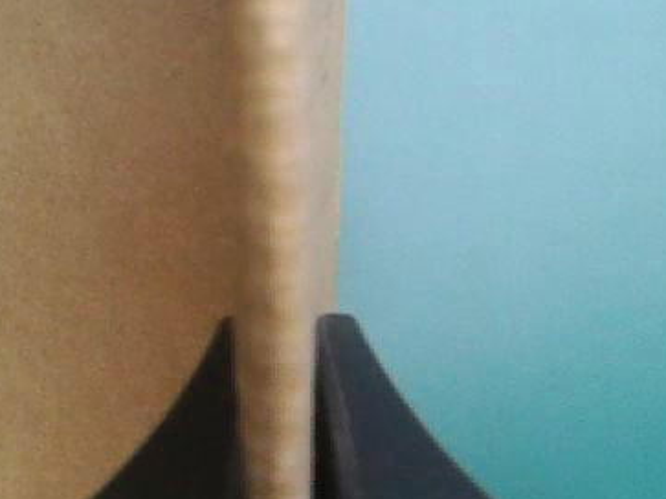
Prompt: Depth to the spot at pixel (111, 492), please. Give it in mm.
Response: About 80 mm

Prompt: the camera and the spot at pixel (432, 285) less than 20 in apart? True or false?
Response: True

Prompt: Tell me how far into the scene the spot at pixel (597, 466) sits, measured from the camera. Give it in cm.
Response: About 30.8 cm

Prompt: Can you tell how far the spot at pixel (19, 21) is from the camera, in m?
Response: About 0.161 m

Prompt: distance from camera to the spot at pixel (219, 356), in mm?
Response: About 106 mm

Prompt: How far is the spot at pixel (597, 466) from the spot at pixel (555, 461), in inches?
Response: About 0.6 in

